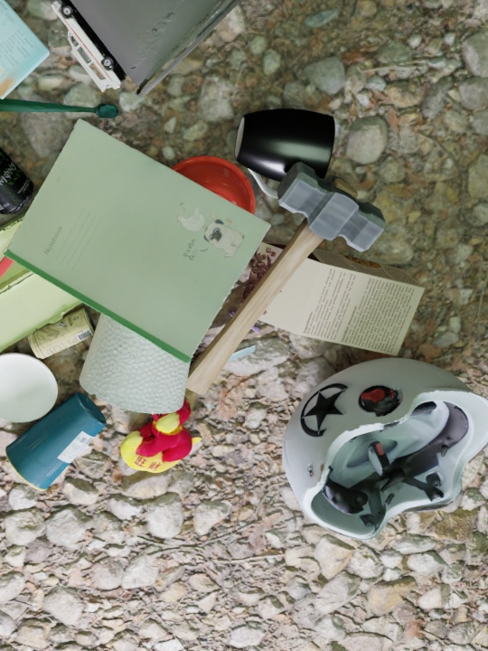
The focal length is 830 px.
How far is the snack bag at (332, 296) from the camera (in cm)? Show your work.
Edges: (283, 286), (413, 317)
Real size ~ 16.8 cm
Size in the image = sqrt((413 - 283)**2 + (317 - 286)**2) = 134 px
Depth = focal length * real size / size in the image = 830 * 16.8 / 134 = 104.1 cm
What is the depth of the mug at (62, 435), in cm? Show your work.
Edges: (18, 474), (98, 407)
Real size ~ 13.6 cm
Size in the image = sqrt((98 - 18)**2 + (474 - 407)**2) = 104 px
Depth = focal length * real size / size in the image = 830 * 13.6 / 104 = 108.5 cm
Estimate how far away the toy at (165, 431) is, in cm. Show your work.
Edges: (122, 460), (190, 406)
Real size ~ 11.6 cm
Size in the image = sqrt((190 - 122)**2 + (460 - 406)**2) = 87 px
Depth = focal length * real size / size in the image = 830 * 11.6 / 87 = 110.7 cm
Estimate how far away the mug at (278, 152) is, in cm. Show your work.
Edges: (234, 152), (333, 152)
Real size ~ 11.5 cm
Size in the image = 333 - 234 = 99 px
Depth = focal length * real size / size in the image = 830 * 11.5 / 99 = 96.4 cm
